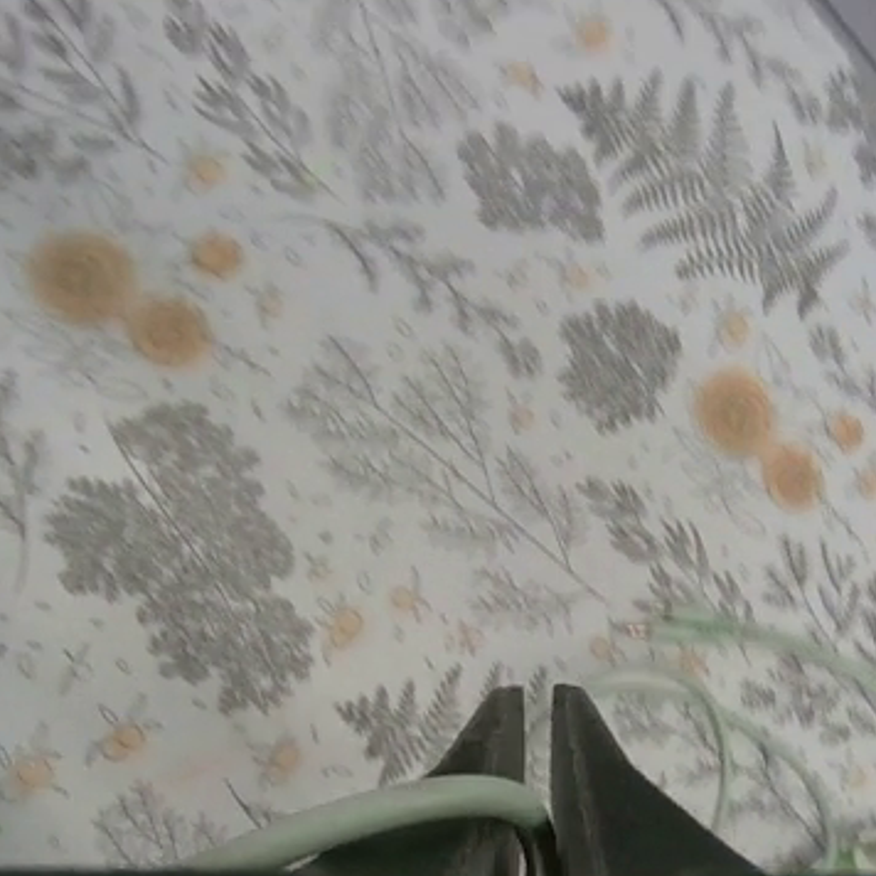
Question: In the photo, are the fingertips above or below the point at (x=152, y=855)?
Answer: Above.

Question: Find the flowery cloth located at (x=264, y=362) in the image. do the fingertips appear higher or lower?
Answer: Lower.

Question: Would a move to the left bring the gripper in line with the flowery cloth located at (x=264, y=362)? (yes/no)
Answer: Yes.

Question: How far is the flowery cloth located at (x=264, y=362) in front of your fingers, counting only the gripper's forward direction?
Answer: 0.250 meters.

